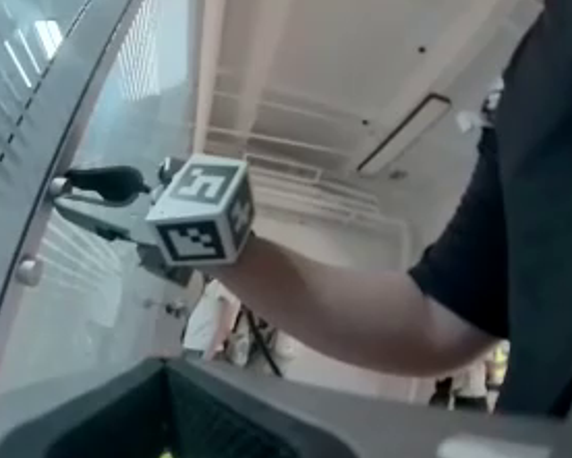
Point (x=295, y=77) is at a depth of 110.7 in.
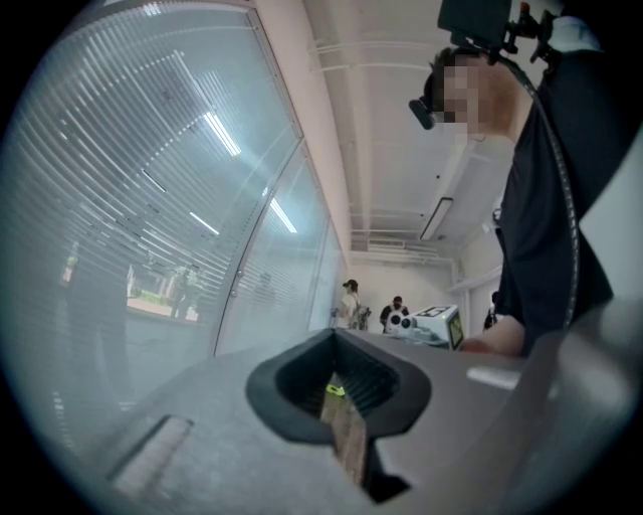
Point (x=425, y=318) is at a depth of 8.0 in.
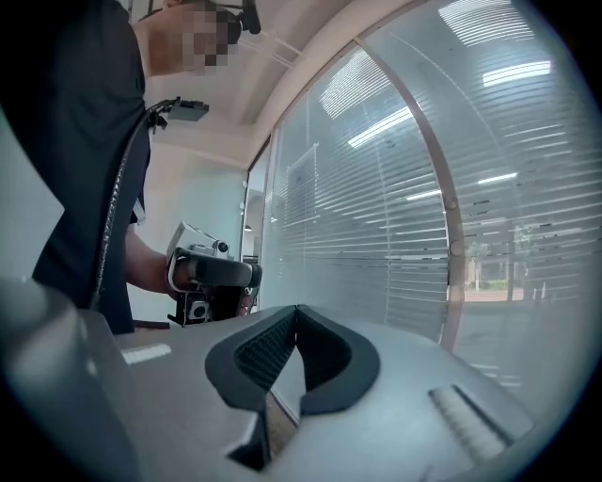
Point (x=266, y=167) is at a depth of 47.4 in.
